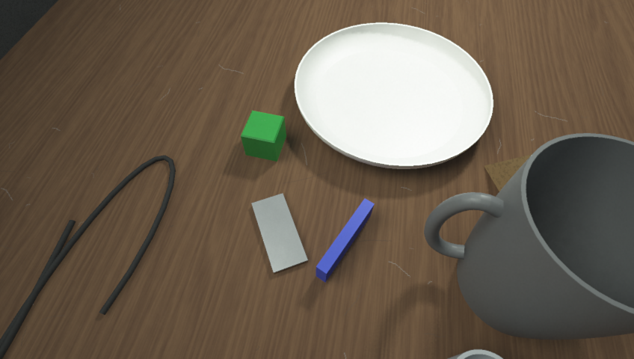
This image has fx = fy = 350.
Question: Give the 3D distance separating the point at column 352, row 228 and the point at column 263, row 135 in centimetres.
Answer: 11cm.

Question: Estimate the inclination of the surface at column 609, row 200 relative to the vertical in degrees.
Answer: 2 degrees.

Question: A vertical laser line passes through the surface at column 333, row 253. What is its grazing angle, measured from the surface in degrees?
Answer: 89 degrees.

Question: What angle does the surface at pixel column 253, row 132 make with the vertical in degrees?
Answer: 90 degrees.

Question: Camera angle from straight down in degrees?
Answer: 31 degrees.

